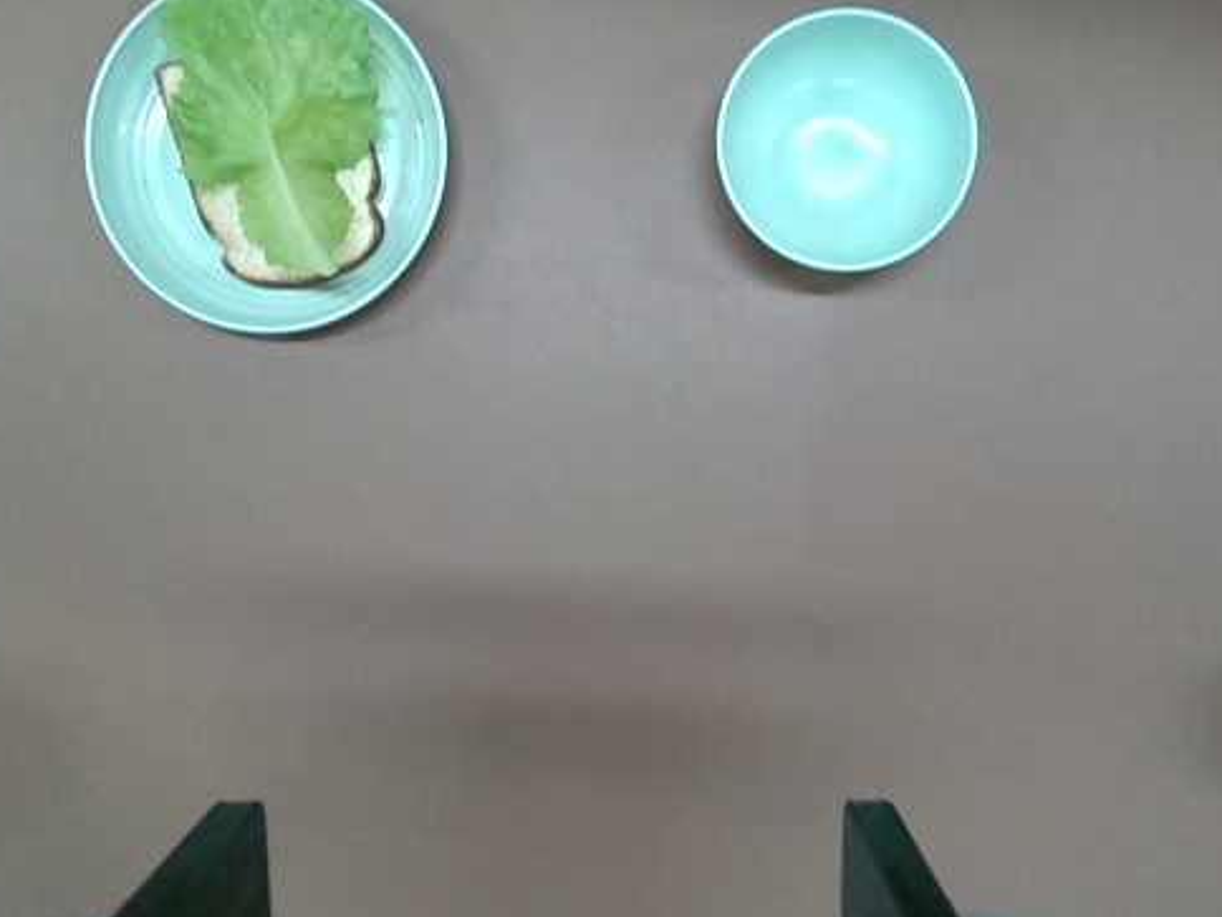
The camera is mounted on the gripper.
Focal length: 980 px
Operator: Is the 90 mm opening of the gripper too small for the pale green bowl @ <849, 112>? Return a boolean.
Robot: True
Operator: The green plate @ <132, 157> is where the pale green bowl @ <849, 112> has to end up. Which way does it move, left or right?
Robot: Left.
